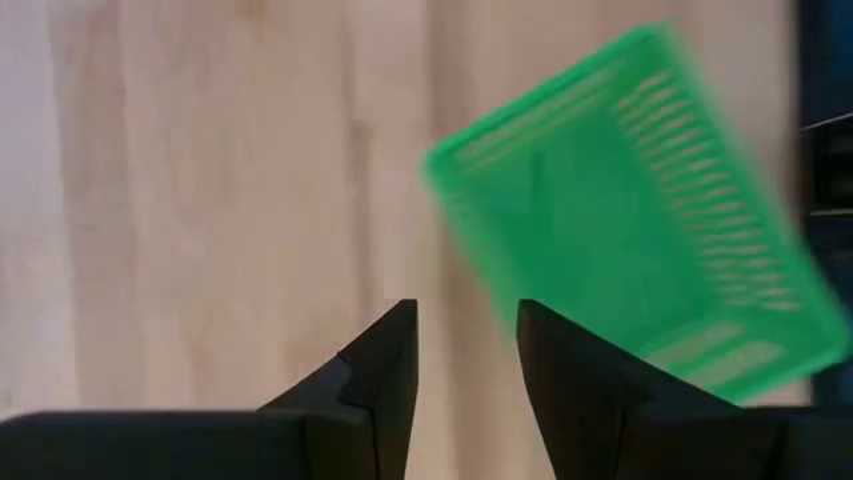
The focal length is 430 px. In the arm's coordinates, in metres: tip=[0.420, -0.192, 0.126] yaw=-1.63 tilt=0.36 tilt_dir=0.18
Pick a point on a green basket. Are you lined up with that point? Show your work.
Green basket: pixel (617, 222)
Going straight down, the gripper lands at: (470, 280)
Offset right in the picture ≈ 0.077 m
Offset up in the picture ≈ 0.031 m
Picture right, in the arm's axes = (cos(yaw), sin(yaw)) = (cos(-1.63), sin(-1.63)) = (-0.059, -0.998)
Picture up, in the arm's axes = (-sin(yaw), cos(yaw)) = (0.998, -0.059)
Move = offset right * picture right + offset up * picture up = 0.077 * (-0.059, -0.998) + 0.031 * (0.998, -0.059) = (0.026, -0.079) m
Goal = tip + move = (0.420, -0.192) + (0.026, -0.079) = (0.446, -0.271) m
Distance to move = sqrt(0.026^2 + (-0.079)^2) = 0.083 m
Lined up (within 0.02 m)? 0.083 >= 0.02, so no
